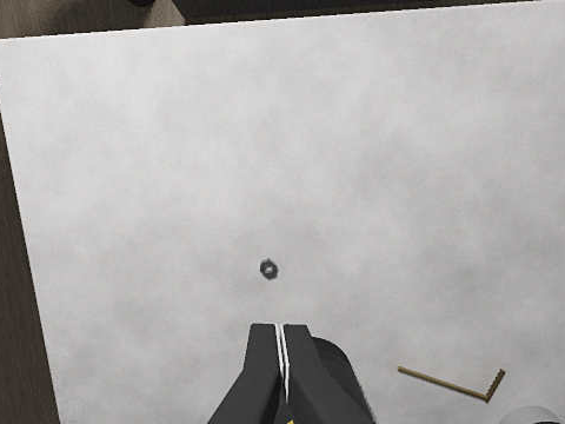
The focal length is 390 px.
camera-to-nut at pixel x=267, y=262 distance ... 9.9 inches
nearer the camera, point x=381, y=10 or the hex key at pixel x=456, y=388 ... the hex key at pixel x=456, y=388
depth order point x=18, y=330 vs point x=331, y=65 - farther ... point x=18, y=330
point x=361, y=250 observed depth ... 10.2 inches
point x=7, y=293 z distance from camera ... 43.0 inches
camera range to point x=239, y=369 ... 10.7 inches
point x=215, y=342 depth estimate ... 10.5 inches
